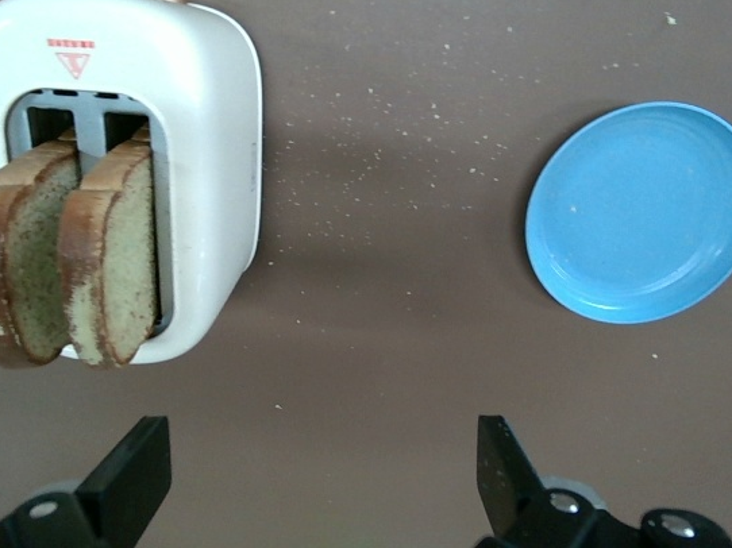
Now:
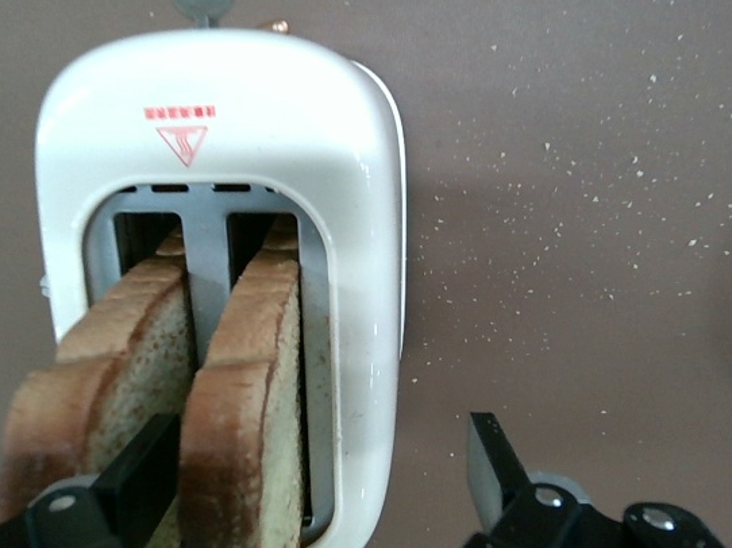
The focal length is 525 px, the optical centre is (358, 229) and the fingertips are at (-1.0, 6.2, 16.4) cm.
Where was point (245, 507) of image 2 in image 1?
[93, 256]
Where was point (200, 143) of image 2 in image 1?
[85, 65]
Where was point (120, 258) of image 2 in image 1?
[32, 138]
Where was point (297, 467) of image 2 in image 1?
[150, 280]
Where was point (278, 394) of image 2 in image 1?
[124, 216]
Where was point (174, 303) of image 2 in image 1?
[68, 167]
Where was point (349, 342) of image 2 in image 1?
[181, 199]
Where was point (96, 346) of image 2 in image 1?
[13, 180]
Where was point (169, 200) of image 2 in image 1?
[65, 101]
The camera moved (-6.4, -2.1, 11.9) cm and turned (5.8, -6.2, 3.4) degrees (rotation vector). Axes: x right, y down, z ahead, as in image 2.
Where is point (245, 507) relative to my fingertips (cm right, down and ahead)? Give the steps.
In image 1: (93, 256)
Lens distortion: small
Without the rotation = (93, 256) rotated by (-5.8, 6.2, -3.4) degrees = (162, 321)
Disparity in y = 321 - 507 = -186 px
Pixels from centre = 321 - 229 = 92 px
Depth = (focal length · move down - pixels from centre · move ahead) / disparity = (525 · (-2.1) - 92 · 11.9) / (-186) = (-1102.5 - 1094.8) / (-186) = -2197.3 / (-186) = 11.8 cm
Right of the camera = (x - centre x) · depth / focal length = (245 - 358) · 11.8 / 525 = -2.5 cm
Down from the camera = (y - centre y) · depth / focal length = (507 - 229) · 11.8 / 525 = 6.2 cm
From the fingertips = (right, down, depth) - fingertips = (-2.5, 6.2, 11.8) - (-1.0, 6.2, 16.4) = (-1.5, 0.0, -4.6) cm
Between the fingers? maybe
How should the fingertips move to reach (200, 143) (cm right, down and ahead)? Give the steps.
In image 1: (85, 65)
Lens distortion: too large to triangulate
Estimated depth ≈ 17.1 cm
Right of the camera = (x - centre x) · depth / focal length = (200 - 358) · 17.1 / 525 = -5.1 cm
Down from the camera = (y - centre y) · depth / focal length = (143 - 229) · 17.1 / 525 = -2.8 cm
From the fingertips = (right, down, depth) - fingertips = (-5.1, -2.8, 17.1) - (-1.0, 6.2, 16.4) = (-4.1, -9.0, 0.7) cm
Between the fingers? no
